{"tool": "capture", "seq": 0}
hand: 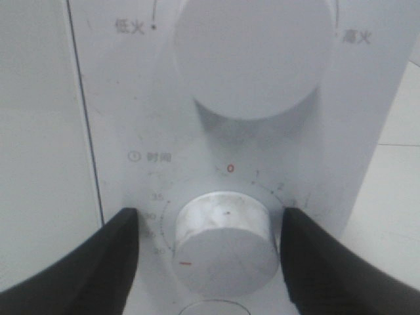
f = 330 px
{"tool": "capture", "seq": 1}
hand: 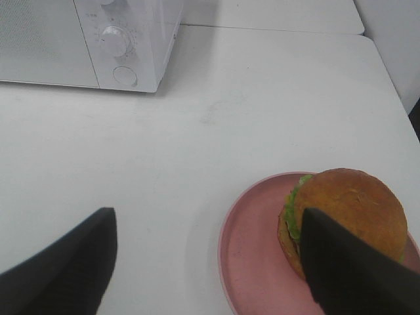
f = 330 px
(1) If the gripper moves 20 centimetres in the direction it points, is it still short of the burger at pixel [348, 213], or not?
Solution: no
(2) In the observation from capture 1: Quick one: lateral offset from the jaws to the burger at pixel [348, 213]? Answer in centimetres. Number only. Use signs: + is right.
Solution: 10.5
